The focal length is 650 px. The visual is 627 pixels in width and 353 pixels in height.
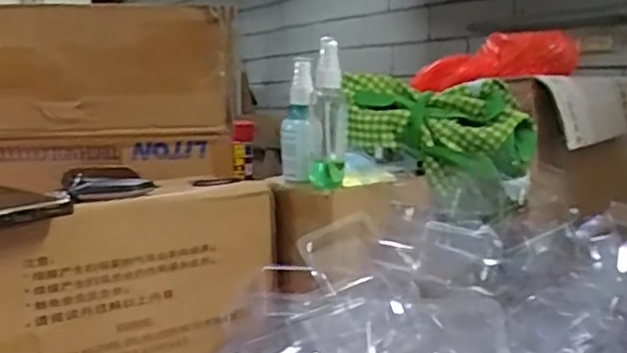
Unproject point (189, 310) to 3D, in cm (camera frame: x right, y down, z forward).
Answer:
(-10.9, 11.8, 57.3)

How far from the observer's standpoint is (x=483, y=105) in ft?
2.23

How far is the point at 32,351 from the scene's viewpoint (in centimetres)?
49.5

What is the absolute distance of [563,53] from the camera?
2.611ft

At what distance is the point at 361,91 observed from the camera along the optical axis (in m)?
0.73

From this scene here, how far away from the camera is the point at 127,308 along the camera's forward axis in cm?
54.1

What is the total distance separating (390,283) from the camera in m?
0.54

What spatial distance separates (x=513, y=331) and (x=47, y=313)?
35.6 cm

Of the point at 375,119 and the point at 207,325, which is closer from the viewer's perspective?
the point at 207,325

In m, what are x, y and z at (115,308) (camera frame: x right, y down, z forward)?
(-0.163, 0.109, 0.536)

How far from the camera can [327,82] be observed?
0.60 meters

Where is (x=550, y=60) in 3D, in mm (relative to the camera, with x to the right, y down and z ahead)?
(292, -143, 799)

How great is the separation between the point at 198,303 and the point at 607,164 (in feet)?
2.01

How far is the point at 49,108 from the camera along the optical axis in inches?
29.96

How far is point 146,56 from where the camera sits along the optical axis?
0.82 metres

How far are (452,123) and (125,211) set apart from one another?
336 millimetres

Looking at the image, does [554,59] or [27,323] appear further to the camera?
[554,59]

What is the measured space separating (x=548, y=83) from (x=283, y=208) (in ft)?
1.14

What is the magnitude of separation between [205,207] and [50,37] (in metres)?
0.32

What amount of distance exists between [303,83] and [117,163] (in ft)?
0.90

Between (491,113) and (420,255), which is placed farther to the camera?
(491,113)

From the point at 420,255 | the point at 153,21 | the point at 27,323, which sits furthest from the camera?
the point at 153,21

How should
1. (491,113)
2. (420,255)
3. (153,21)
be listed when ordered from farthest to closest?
(153,21) → (491,113) → (420,255)
